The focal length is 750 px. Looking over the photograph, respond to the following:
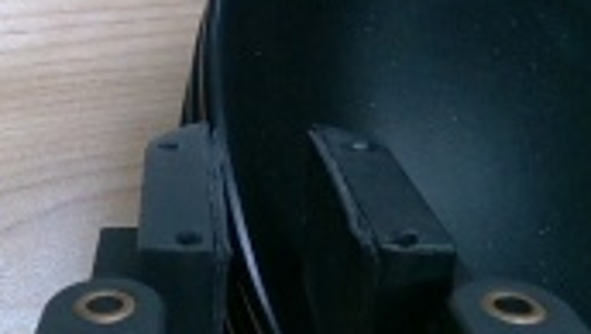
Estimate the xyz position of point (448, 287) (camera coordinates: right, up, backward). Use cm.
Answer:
(1.5, -1.2, -7.8)

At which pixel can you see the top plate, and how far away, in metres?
(585,80), 0.208 metres

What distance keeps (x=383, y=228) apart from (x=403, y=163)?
96 millimetres

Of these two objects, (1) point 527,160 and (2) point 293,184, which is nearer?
(2) point 293,184

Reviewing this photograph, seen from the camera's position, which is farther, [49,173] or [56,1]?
[56,1]

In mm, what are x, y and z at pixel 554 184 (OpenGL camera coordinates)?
(61, -4, -188)

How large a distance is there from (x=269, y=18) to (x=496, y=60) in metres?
0.068

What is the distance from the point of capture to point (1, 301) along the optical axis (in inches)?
5.26

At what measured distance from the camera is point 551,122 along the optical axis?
0.648 ft

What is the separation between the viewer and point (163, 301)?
7.1 cm

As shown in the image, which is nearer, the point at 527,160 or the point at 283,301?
the point at 283,301

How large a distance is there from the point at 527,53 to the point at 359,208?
0.136 metres

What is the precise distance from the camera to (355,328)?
0.082 metres

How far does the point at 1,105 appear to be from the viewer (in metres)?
0.154

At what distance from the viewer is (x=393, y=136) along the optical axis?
0.176 m

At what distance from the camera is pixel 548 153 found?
19.2 cm

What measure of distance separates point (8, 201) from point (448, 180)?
0.320ft

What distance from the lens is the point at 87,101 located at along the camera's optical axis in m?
0.164
